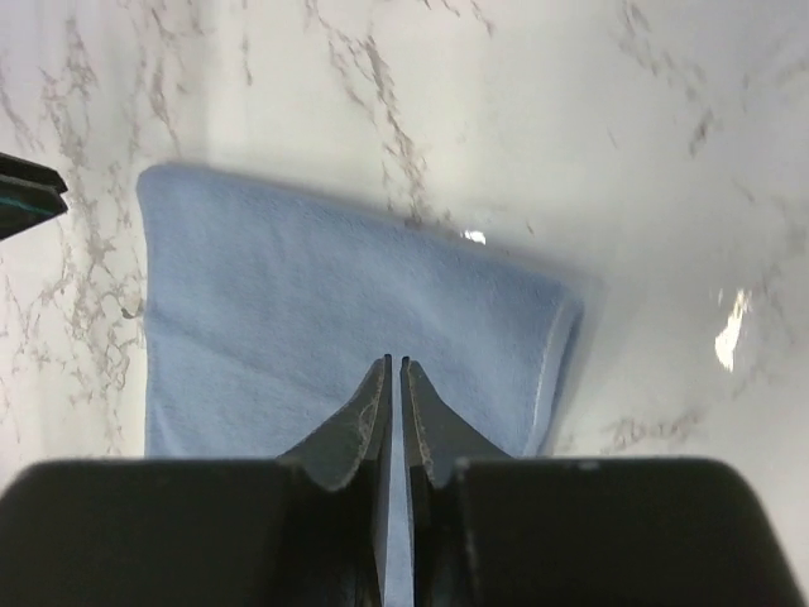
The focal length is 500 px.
**Question:** In this picture, the towel seen at (282, 290) is left of the gripper or right?
**Answer:** Left

**Question:** How far is the towel seen at (282, 290) from where the picture was taken?
**Answer:** Approx. 26.1 cm

